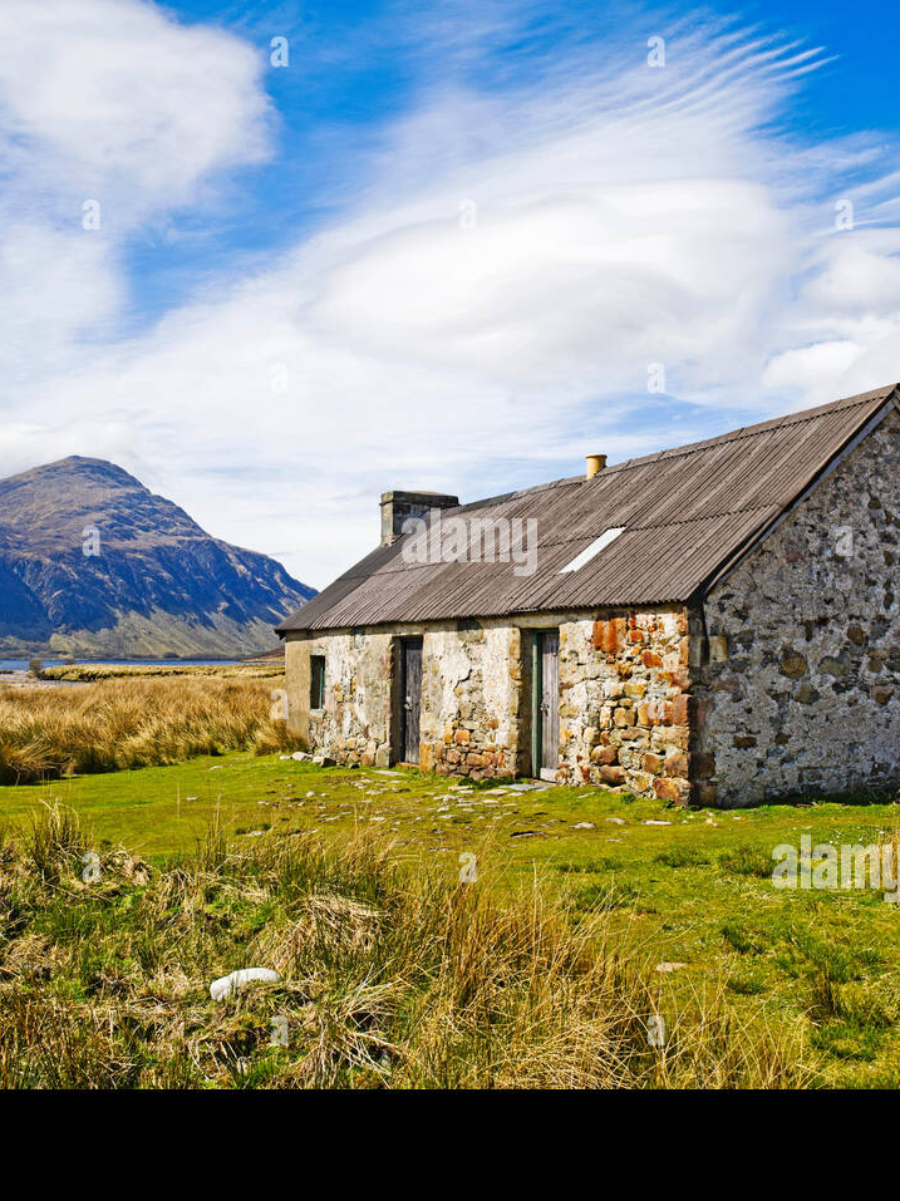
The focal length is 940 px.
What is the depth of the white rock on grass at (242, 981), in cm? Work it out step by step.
Opposite edges: (209, 994), (277, 972)
True size ≈ 36.1 cm
Size in pixels = √((277 − 209)² + (994 − 972)²) = 71 px
Depth = focal length × true size / size in pixels = 940 × 36.1 / 71 = 477.9 cm
